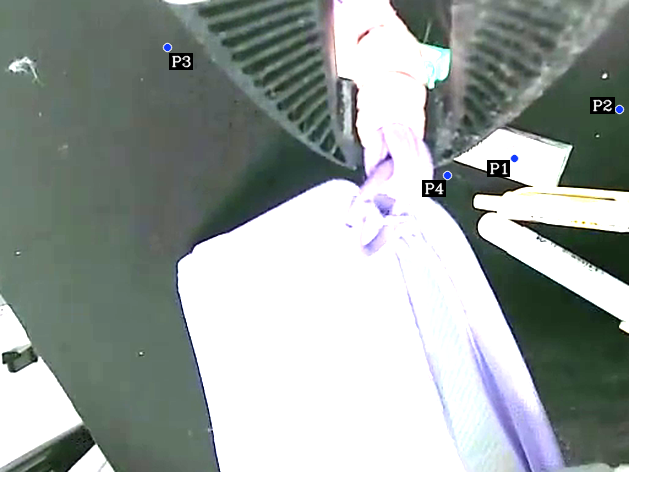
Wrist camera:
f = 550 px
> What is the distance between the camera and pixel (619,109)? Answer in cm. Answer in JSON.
{"value_cm": 18.3}
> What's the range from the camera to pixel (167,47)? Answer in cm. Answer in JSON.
{"value_cm": 27.5}
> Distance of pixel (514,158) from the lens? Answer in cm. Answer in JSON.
{"value_cm": 20.3}
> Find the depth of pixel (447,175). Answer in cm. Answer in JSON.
{"value_cm": 22.0}
